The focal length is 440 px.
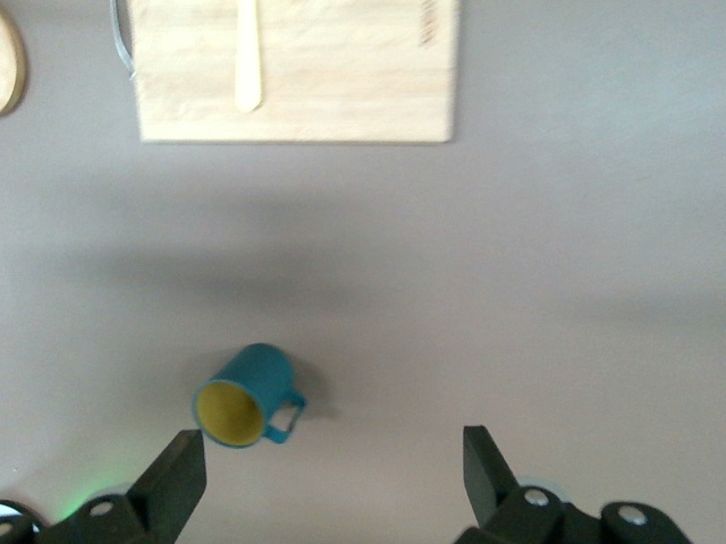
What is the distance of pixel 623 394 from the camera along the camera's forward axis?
0.469 m

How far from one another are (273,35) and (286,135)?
0.301ft

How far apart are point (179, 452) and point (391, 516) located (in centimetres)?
51.0

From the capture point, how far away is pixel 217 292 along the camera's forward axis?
52.0 cm

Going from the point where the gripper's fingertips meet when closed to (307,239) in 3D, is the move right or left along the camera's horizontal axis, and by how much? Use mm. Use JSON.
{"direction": "left", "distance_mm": 53}

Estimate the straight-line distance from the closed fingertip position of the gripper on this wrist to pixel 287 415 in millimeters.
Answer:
379

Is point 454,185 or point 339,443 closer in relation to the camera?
point 454,185

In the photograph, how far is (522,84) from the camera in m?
0.408

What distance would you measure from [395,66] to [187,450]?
0.377 meters

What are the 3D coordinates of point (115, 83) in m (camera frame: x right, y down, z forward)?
(-0.270, -0.206, 0.469)

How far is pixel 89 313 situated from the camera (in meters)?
0.560

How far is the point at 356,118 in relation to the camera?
16.80 inches

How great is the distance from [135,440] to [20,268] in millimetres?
273

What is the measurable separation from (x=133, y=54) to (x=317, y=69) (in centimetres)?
20.2

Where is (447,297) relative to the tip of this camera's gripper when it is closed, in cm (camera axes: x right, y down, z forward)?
(9.9, -3.4, 31.3)

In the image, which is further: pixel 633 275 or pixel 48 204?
pixel 48 204

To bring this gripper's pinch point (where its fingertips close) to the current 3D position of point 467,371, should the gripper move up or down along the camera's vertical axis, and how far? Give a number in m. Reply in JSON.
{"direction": "down", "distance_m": 0.050}

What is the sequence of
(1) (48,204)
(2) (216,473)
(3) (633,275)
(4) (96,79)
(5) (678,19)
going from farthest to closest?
(2) (216,473), (1) (48,204), (4) (96,79), (3) (633,275), (5) (678,19)

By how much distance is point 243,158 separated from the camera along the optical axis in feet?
1.538

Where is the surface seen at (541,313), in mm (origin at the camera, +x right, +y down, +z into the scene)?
(186, 42, 463)

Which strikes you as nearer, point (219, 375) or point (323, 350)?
point (219, 375)

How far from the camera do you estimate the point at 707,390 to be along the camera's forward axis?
17.78 inches

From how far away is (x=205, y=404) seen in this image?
47.4 cm

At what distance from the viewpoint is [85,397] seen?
0.600 metres

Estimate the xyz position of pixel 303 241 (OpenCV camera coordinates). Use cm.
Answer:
(-6.9, -3.5, 48.4)

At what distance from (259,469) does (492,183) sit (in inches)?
18.27

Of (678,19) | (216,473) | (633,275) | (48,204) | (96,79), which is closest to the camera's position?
(678,19)
